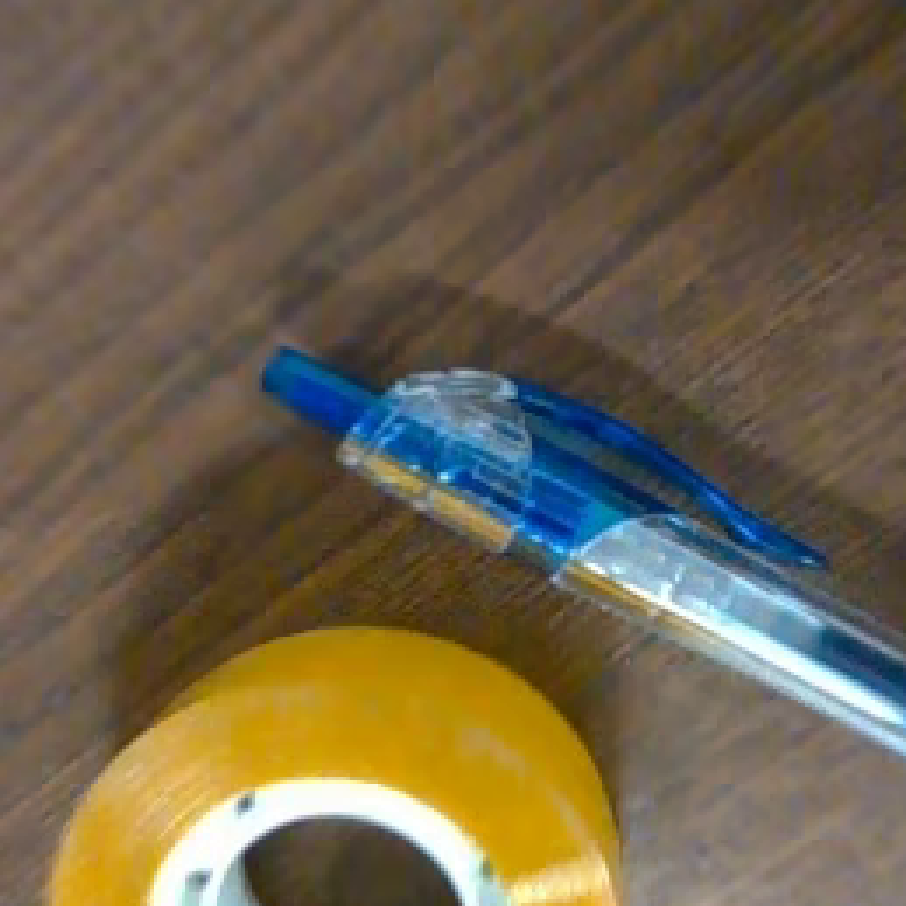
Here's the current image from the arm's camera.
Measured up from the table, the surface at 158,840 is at 2.1 centimeters.
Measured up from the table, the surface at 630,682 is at 0.0 centimeters.
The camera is 11.5 centimeters above the table.
